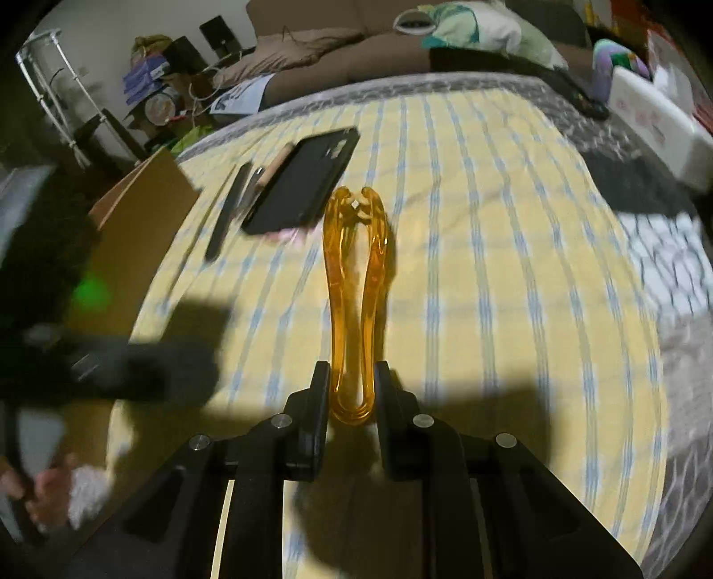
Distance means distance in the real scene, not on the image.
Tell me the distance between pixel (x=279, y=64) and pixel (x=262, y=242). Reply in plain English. It's about 0.956 meters.
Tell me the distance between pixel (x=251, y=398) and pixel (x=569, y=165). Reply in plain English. It's about 0.306 meters.
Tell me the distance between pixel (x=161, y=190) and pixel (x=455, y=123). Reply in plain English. It's about 0.337 meters.
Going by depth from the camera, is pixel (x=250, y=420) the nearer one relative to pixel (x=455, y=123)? Yep
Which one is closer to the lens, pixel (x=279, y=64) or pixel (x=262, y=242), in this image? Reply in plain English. The closer one is pixel (x=262, y=242).
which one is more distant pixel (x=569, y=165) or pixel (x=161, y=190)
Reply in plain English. Pixel (x=161, y=190) is the farther one.
